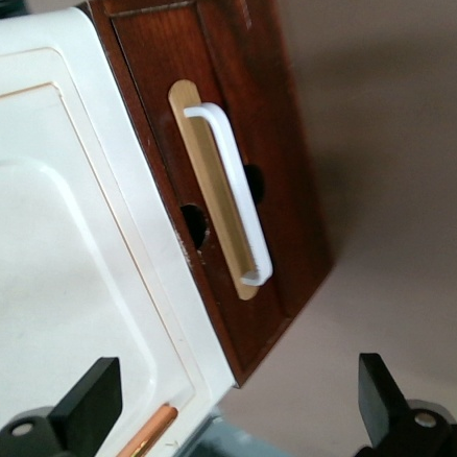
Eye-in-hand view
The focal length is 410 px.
lateral correction for the white handle near column 209, row 112 (millimeters)	30 left
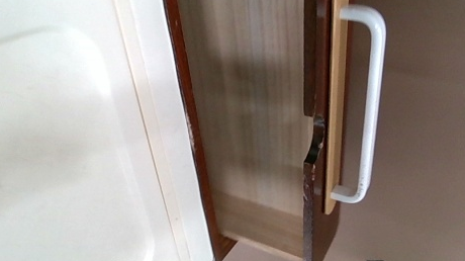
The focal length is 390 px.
lateral correction for the white handle near column 361, row 14 (millimeters)	70 right
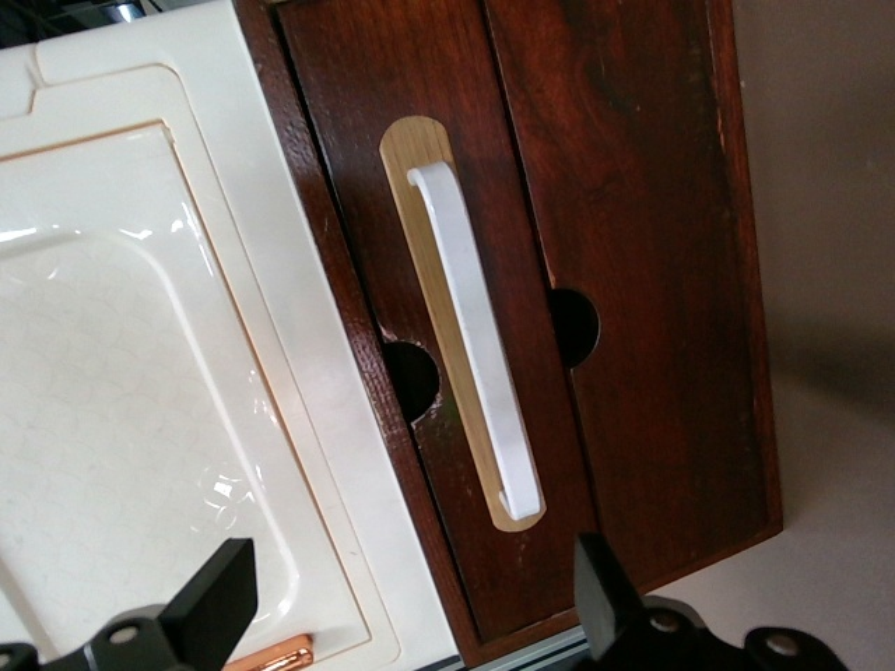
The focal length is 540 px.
lateral correction for the white handle near column 437, row 182 (millimeters)	7 right
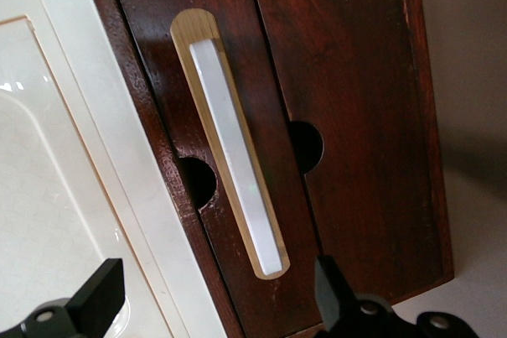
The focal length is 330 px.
lateral correction for the white handle near column 204, row 52 (millimeters)	9 left
